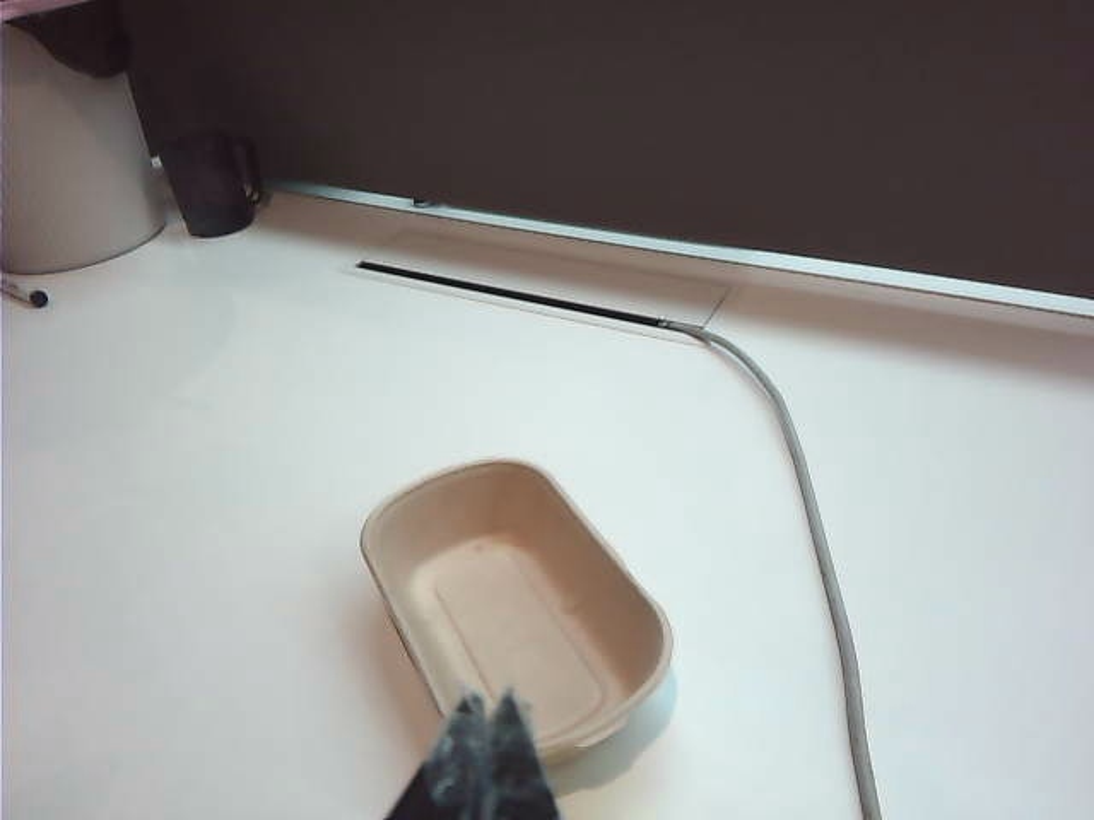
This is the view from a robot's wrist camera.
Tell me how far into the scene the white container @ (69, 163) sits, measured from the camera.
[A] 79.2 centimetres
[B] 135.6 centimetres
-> A
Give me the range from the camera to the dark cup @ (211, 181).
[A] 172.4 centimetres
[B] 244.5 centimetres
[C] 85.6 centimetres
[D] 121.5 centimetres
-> C
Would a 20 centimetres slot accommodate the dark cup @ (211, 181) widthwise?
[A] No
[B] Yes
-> B
